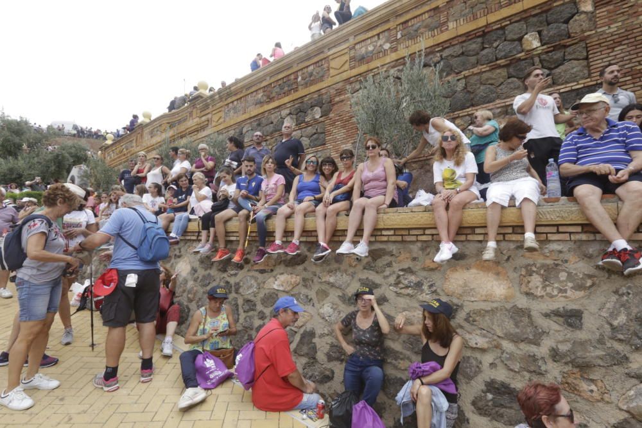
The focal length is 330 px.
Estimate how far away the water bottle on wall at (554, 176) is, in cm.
326.2
